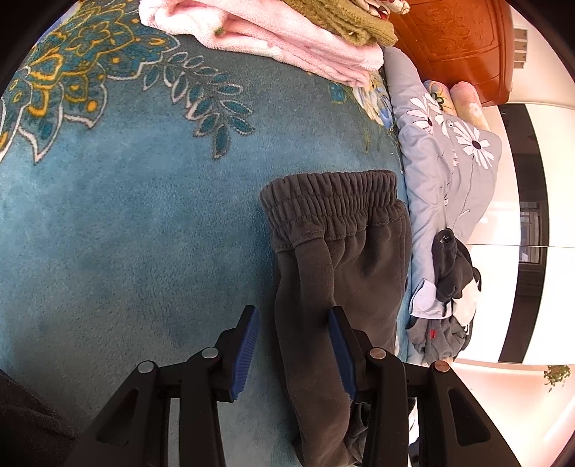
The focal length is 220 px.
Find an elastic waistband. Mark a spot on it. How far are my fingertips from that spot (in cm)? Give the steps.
Where the fingertips would meet: pixel (290, 309), depth ≈ 13.1 cm
Elastic waistband: pixel (306, 206), depth ≈ 13.6 cm
Ahead = object depth - fingertip depth = 13.6 - 13.1 = 0.5 cm
Right of the fingertips ≈ 1.0 cm
Down from the fingertips ≈ -6.3 cm
Distance = √(ahead² + right² + down²) = √(0.5² + 1.0² + (-6.3)²) = 6.4 cm
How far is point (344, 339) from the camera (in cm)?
8.8
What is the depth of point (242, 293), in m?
0.151
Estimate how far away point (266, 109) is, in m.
0.161
